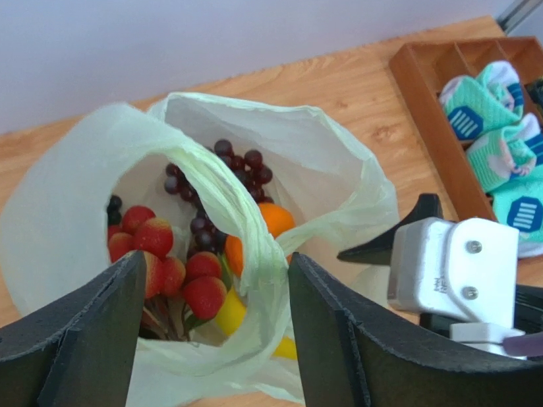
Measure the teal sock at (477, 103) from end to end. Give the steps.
Real size ≈ 10.5 cm
Edge pixels: (447, 116), (520, 86)
Size in pixels = √((520 − 447)² + (116 − 86)²) = 79 px
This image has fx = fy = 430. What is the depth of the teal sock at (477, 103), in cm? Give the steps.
Depth = focal length × real size / size in pixels = 430 × 10.5 / 79 = 57.2 cm
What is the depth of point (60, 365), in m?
0.071
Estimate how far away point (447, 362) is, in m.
0.060
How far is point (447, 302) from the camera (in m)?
0.185
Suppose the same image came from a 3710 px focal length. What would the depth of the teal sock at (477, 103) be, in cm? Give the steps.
Depth = focal length × real size / size in pixels = 3710 × 10.5 / 79 = 493.1 cm
